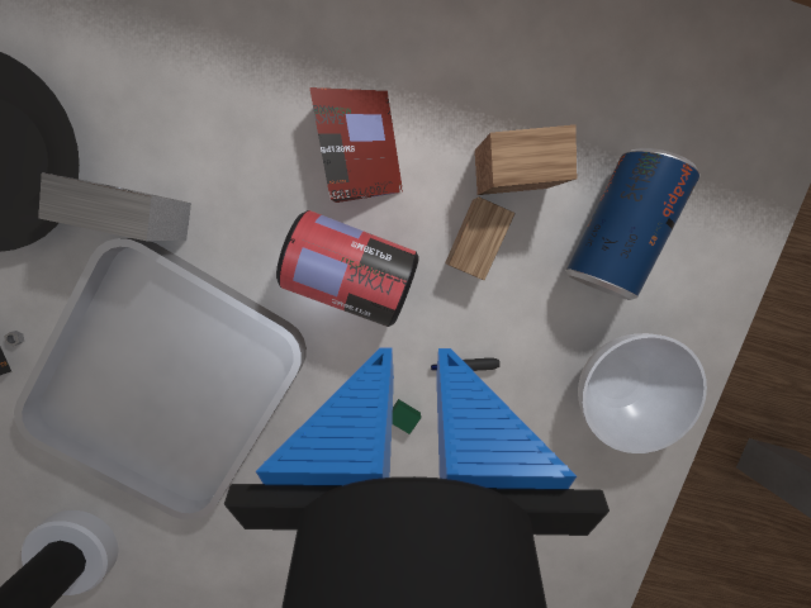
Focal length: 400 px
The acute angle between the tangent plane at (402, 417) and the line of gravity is 89 degrees.
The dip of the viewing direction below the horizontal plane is 80 degrees.
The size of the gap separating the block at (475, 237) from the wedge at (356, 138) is 2.6 inches.
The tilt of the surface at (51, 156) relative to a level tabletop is 21 degrees.
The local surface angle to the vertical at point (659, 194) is 81 degrees.
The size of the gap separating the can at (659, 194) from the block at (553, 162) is 1.6 inches.
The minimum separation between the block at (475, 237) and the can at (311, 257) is 1.1 inches.
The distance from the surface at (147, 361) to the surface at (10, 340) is 5.3 inches.
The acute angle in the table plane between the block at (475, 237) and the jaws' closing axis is 67 degrees.
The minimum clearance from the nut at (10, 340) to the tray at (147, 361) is 1.3 inches.
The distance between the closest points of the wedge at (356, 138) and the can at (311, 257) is 0.6 inches.
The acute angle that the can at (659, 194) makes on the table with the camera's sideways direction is 67 degrees.
